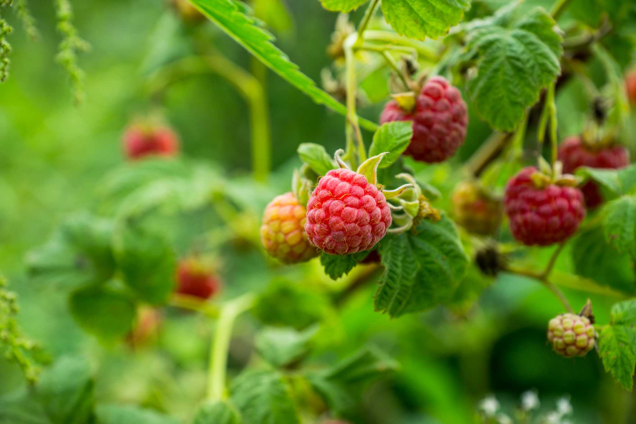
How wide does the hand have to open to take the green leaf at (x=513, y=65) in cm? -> 2.7
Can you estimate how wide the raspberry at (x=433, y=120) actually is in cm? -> 1.8
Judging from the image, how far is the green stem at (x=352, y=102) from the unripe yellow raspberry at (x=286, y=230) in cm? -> 3.1
